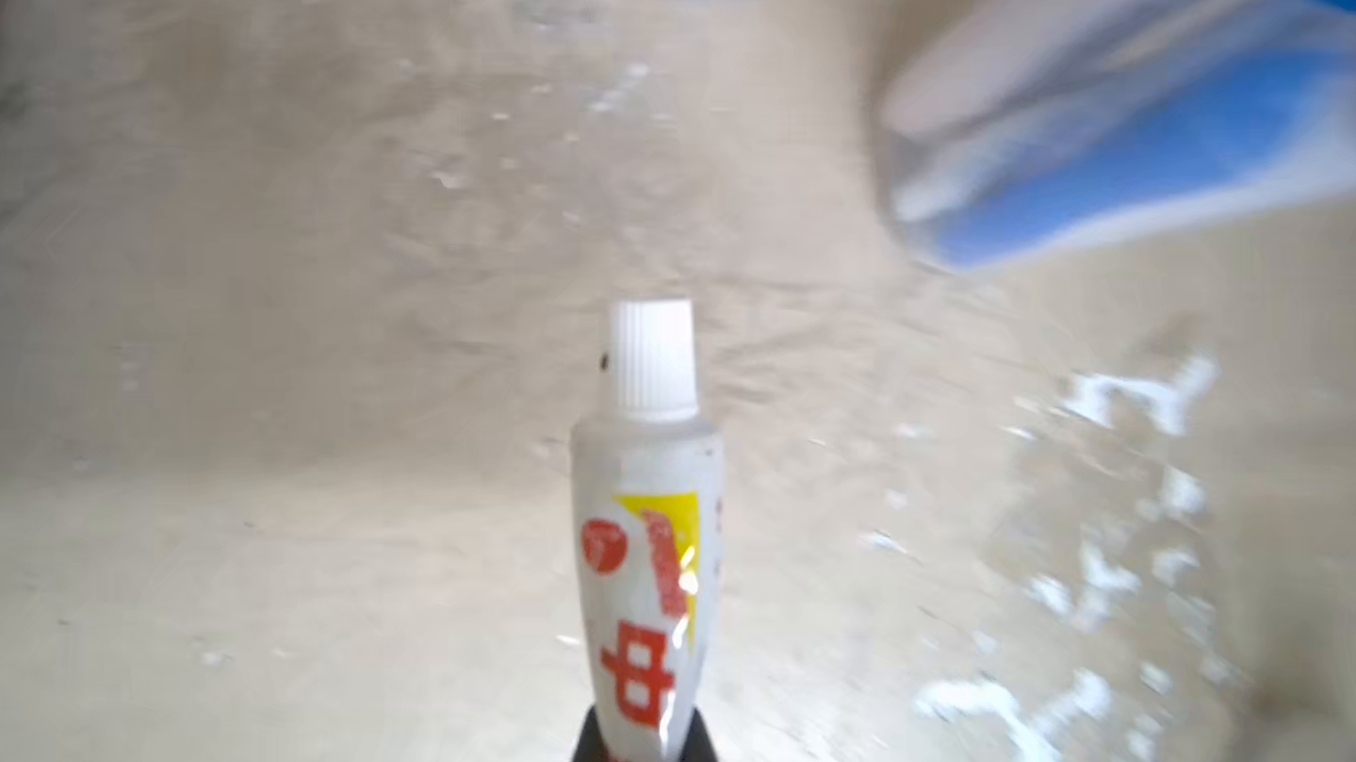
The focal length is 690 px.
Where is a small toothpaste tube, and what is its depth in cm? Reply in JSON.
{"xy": [641, 627], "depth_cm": 7.8}
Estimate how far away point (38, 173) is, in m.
0.164
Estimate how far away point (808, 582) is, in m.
0.208
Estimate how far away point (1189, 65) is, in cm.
12.2
